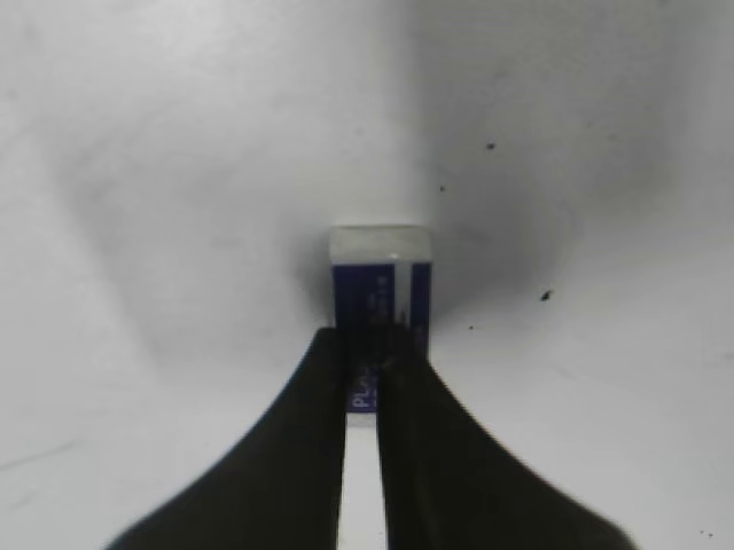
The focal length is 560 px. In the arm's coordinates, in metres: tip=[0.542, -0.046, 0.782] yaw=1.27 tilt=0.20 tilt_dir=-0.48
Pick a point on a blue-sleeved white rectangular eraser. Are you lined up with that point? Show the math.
Blue-sleeved white rectangular eraser: pixel (381, 287)
Spot straight below the gripper: (363, 371)
Error right in the picture ≈ 0.003 m
Error up in the picture ≈ 0.022 m
Picture right, in the arm's axes = (cos(yaw), sin(yaw)) = (cos(1.27), sin(1.27)) = (0.296, 0.955)
Picture up, in the arm's axes = (-sin(yaw), cos(yaw)) = (-0.955, 0.296)
Move = error right * picture right + error up * picture up = 0.003 * (0.296, 0.955) + 0.022 * (-0.955, 0.296) = (-0.020, 0.009) m
New position = tip + move = (0.542, -0.046) + (-0.020, 0.009) = (0.522, -0.037) m
Length of the move = sqrt((-0.020)^2 + 0.009^2) = 0.022 m
Lined up (within 0.02 m)? 0.022 >= 0.02, so no
